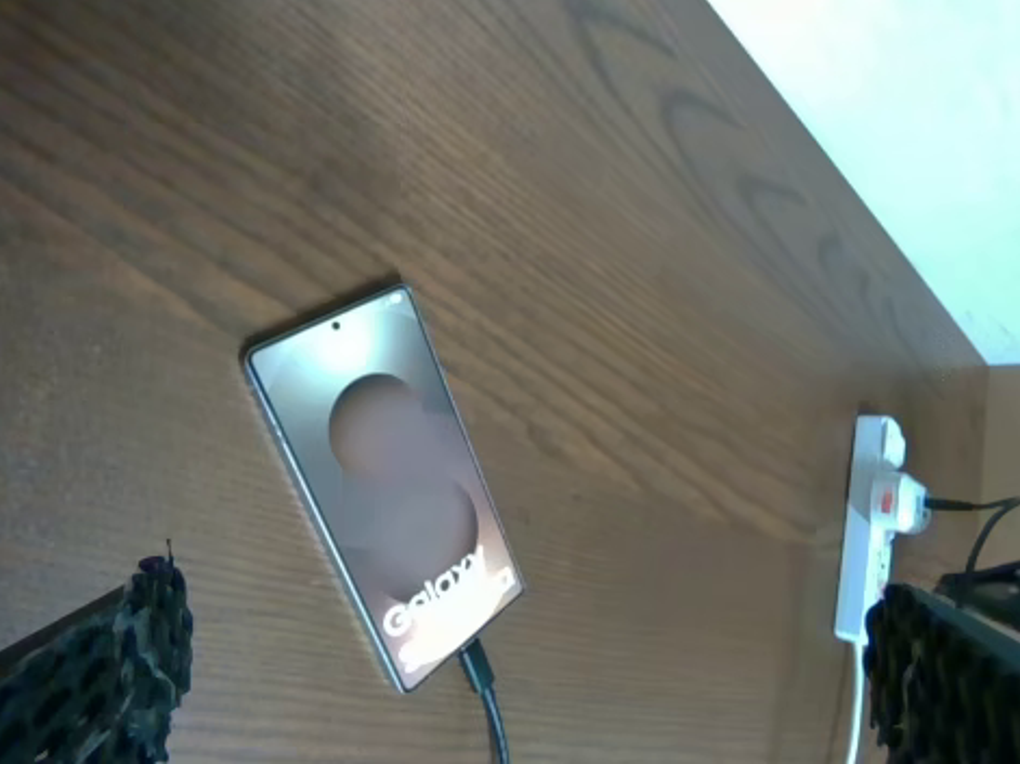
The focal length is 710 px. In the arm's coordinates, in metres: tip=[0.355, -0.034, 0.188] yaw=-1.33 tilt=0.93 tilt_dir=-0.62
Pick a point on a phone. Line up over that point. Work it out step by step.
Phone: pixel (349, 384)
Going straight down, the gripper lands at: (116, 511)
Error right in the picture ≈ 0.078 m
Error up in the picture ≈ 0.047 m
Picture right, in the arm's axes = (cos(yaw), sin(yaw)) = (cos(-1.33), sin(-1.33)) = (0.238, -0.971)
Picture up, in the arm's axes = (-sin(yaw), cos(yaw)) = (0.971, 0.238)
Move = error right * picture right + error up * picture up = 0.078 * (0.238, -0.971) + 0.047 * (0.971, 0.238) = (0.064, -0.065) m
Target = tip + move = (0.355, -0.034) + (0.064, -0.065) = (0.419, -0.099) m
Length of the move = sqrt(0.064^2 + (-0.065)^2) = 0.091 m
Already lined up (within 0.02 m)? 0.091 >= 0.02, so no
